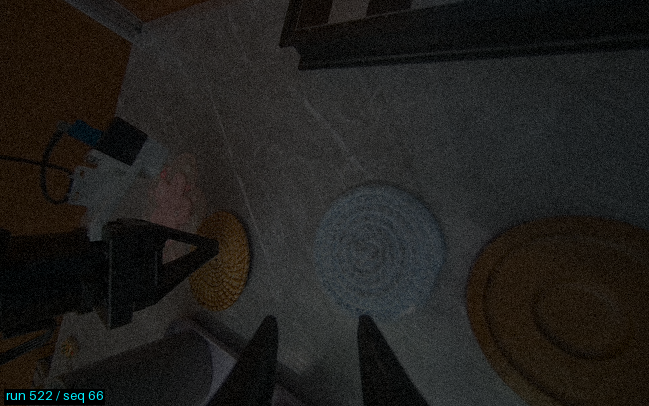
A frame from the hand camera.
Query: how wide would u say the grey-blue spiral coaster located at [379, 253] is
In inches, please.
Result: 4.1 in
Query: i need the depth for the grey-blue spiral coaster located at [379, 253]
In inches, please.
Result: 7.3 in
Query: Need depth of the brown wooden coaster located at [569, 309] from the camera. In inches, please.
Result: 5.2 in
